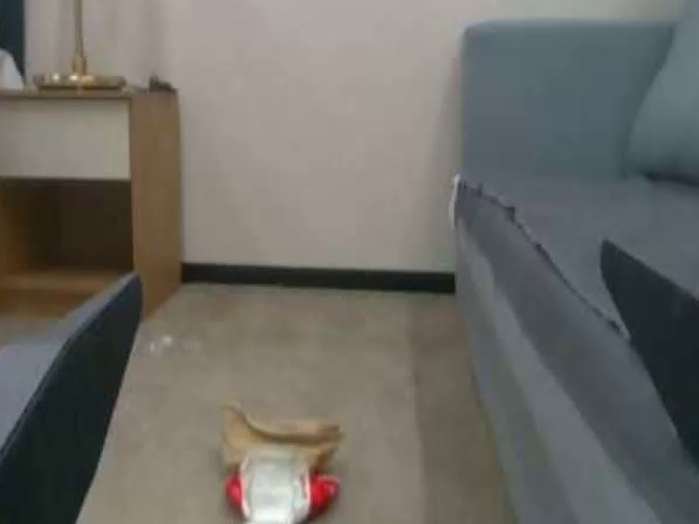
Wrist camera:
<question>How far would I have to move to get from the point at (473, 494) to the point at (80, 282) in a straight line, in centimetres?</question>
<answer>109.5 cm.</answer>
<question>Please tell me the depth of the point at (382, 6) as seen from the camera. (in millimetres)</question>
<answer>1602 mm.</answer>
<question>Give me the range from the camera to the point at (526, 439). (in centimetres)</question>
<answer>62.7 cm.</answer>
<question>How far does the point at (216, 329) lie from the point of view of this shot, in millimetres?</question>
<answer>1420 mm.</answer>
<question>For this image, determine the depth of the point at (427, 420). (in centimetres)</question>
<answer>105.4 cm.</answer>
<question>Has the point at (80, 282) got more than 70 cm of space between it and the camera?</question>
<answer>Yep.</answer>
